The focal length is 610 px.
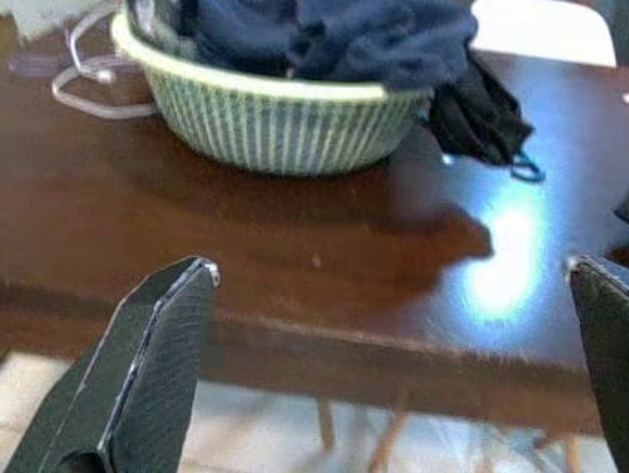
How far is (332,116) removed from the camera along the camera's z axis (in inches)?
17.30

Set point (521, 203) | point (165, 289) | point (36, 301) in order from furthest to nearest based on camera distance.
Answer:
point (521, 203)
point (36, 301)
point (165, 289)

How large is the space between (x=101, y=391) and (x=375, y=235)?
37.1cm

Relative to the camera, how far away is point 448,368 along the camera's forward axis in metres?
0.363

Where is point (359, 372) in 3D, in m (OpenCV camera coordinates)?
(0.028, 0.082, 0.373)

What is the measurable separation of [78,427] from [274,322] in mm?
289

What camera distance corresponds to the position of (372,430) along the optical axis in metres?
1.102

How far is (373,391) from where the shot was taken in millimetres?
382

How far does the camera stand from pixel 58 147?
0.499m

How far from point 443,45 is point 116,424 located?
41.4 centimetres

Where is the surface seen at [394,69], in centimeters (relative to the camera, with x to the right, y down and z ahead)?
(5.7, -11.8, 42.3)

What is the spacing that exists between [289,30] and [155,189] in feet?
0.528

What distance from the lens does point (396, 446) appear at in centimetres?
108.0

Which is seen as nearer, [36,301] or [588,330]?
[588,330]

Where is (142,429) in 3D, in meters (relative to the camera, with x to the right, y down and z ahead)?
(-0.022, 0.024, 0.080)

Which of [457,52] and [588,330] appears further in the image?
[457,52]

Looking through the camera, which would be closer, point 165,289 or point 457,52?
point 165,289

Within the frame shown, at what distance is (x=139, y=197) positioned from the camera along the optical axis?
45.2 centimetres

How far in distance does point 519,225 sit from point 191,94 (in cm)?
26.9

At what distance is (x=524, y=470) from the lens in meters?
1.056

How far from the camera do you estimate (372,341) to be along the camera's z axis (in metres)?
0.357

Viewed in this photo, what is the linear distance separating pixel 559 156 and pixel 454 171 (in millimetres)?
126

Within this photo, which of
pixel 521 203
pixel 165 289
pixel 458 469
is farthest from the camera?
pixel 458 469
